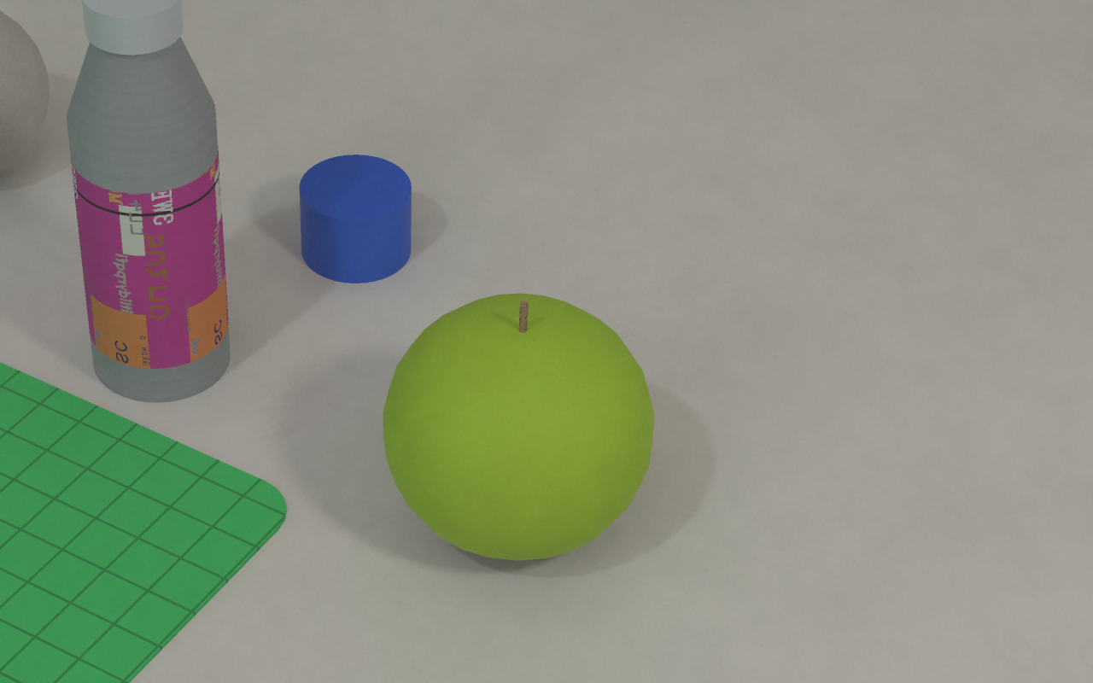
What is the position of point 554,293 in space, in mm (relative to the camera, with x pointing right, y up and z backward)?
(3, 17, -835)

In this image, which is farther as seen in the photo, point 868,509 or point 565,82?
point 565,82

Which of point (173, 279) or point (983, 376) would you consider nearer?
point (173, 279)

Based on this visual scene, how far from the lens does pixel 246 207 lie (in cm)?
86.7

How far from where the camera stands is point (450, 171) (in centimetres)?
89.0

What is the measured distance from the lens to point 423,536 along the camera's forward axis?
73.7 cm

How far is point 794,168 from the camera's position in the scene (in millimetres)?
901

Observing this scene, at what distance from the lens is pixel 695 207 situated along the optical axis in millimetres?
879

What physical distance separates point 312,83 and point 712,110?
16.0cm

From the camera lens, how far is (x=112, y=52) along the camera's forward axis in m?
0.703

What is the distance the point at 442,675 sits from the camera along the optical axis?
27.27 inches

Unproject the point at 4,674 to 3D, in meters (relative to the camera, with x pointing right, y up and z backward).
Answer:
(-0.159, -0.098, -0.684)

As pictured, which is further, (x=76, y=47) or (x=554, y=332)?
(x=76, y=47)

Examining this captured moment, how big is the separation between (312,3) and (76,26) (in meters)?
0.098

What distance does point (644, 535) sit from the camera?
0.742 metres

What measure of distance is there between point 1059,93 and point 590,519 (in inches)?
13.94

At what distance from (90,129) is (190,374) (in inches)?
3.92
